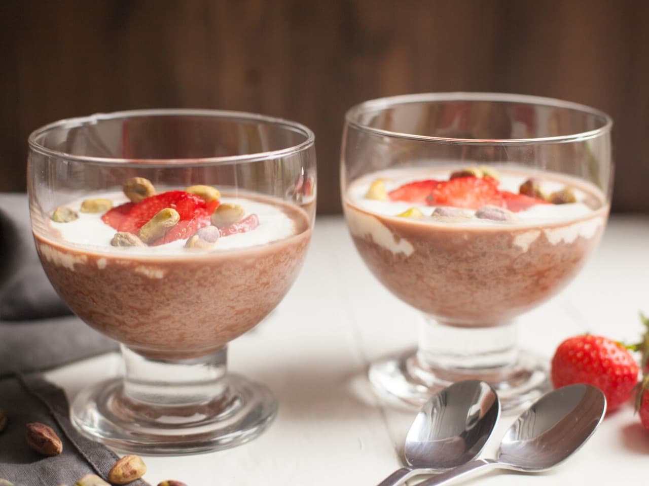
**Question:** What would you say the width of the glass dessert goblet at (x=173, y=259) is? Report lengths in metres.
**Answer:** A gripper closing on the glass dessert goblet at (x=173, y=259) needs an opening of about 0.082 meters.

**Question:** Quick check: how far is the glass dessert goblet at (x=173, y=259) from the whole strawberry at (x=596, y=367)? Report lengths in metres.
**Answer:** Going straight from the glass dessert goblet at (x=173, y=259) to the whole strawberry at (x=596, y=367) covers 0.144 meters.

